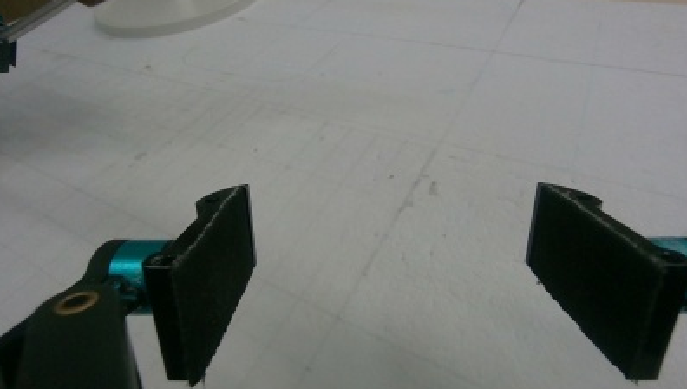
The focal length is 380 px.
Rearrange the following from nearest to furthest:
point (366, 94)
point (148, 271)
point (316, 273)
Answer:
1. point (148, 271)
2. point (316, 273)
3. point (366, 94)

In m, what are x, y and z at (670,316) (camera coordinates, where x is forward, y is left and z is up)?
(0.063, -0.056, -0.021)

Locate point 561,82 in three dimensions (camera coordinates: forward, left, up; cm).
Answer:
(26.1, -15.4, 7.9)

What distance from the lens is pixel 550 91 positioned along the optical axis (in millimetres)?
256

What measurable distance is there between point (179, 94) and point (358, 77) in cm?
15.0

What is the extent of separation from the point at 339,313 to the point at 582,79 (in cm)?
23.8

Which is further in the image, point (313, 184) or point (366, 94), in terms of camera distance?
point (366, 94)

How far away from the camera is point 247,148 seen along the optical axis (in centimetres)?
25.4

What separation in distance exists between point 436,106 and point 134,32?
35.4 centimetres

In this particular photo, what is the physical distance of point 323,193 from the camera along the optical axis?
0.215 metres

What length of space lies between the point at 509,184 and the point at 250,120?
181mm

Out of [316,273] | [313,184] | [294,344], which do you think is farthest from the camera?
[313,184]

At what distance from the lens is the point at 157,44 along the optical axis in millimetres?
398

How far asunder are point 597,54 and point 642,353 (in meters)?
0.289

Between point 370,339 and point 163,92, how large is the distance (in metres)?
0.276

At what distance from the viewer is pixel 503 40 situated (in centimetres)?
31.3

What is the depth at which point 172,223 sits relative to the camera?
0.215 meters

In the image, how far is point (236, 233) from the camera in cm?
9.2

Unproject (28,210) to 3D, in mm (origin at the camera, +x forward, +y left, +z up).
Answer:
(238, 196, -10)

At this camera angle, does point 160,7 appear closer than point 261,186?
No

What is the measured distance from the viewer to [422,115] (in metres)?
0.254

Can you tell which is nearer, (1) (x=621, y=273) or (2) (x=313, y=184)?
(1) (x=621, y=273)

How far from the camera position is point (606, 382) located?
13.3cm
